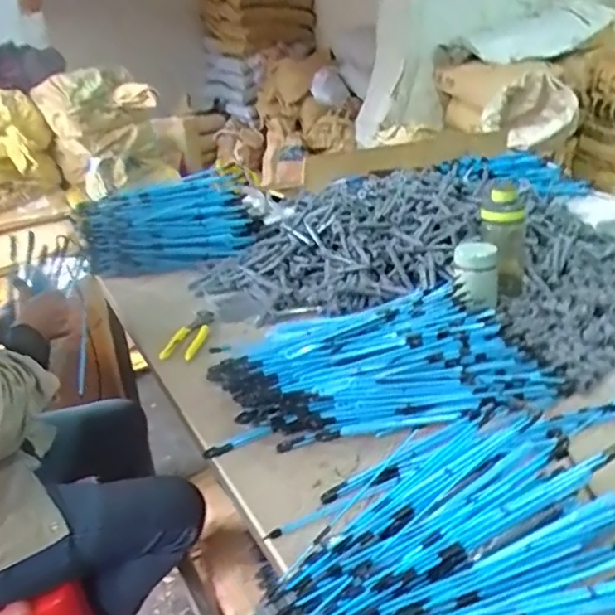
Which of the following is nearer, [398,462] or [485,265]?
[398,462]

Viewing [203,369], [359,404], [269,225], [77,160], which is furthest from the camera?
[77,160]

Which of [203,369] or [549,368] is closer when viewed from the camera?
[549,368]

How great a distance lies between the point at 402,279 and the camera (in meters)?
1.100

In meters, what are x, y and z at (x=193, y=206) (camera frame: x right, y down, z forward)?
(-0.230, -0.203, 1.270)

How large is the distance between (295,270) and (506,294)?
377 mm

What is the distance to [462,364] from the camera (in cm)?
74.7

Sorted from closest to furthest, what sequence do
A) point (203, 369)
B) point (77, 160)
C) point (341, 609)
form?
1. point (341, 609)
2. point (203, 369)
3. point (77, 160)

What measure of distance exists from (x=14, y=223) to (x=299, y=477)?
5.959ft

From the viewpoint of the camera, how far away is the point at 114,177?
2.164 metres

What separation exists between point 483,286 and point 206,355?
42.4 cm

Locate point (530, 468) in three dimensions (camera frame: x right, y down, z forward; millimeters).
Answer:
(204, 148, 576)

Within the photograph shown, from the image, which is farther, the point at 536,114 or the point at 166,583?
the point at 536,114

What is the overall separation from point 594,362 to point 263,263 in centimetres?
59.6

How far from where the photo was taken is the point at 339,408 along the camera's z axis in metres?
0.700

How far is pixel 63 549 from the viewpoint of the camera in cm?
90.7

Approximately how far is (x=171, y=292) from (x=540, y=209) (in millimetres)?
716

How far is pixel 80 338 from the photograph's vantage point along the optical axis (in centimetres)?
123.1

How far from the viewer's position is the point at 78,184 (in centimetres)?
225.5

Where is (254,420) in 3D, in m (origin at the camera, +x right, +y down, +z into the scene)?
(-0.060, 0.129, 0.719)

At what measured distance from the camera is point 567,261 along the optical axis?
1.049 meters

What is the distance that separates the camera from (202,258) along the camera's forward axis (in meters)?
1.298

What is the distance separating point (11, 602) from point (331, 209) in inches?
33.05
